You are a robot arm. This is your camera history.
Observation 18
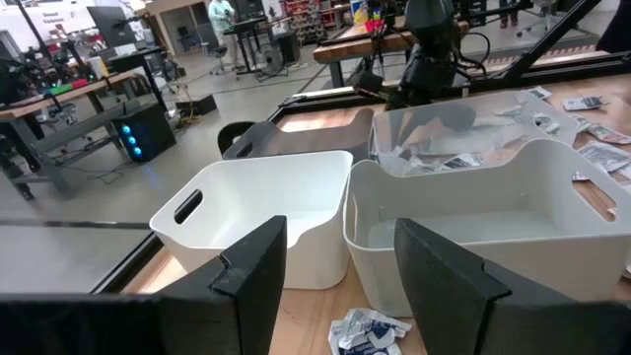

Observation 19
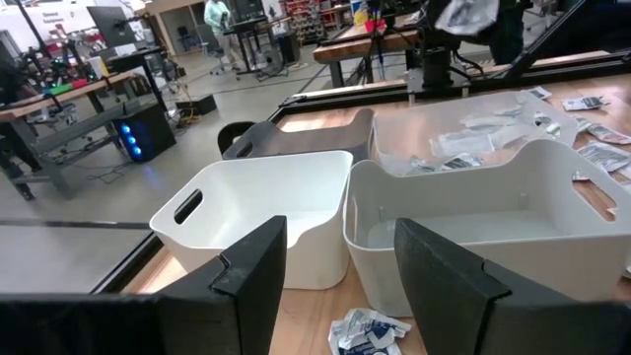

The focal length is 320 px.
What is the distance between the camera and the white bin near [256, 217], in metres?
Roughly 0.441 metres.
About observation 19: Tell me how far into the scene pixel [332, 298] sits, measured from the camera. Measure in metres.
Its depth is about 0.304 metres.
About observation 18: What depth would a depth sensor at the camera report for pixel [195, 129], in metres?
3.988 metres, roughly.
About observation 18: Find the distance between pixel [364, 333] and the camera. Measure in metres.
About 0.256 metres.
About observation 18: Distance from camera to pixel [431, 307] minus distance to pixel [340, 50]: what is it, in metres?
That's about -1.943 metres.
